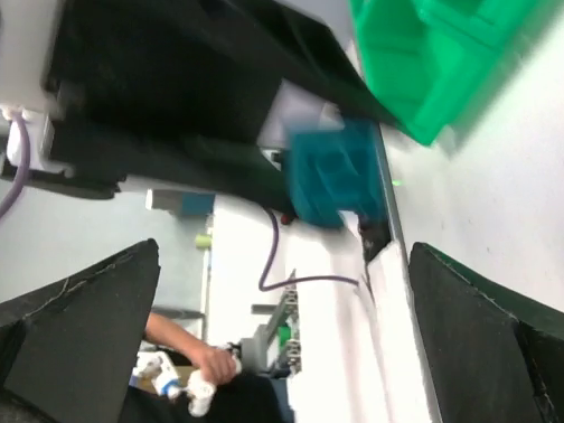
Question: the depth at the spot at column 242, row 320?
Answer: Its depth is about 247.6 cm.

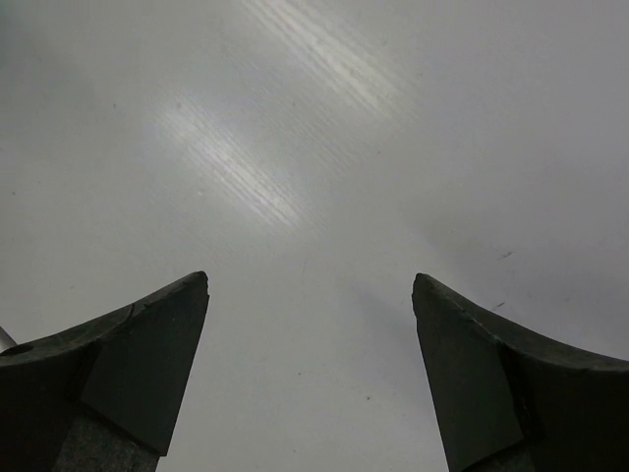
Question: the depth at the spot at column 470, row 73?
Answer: Its depth is about 24.8 cm.

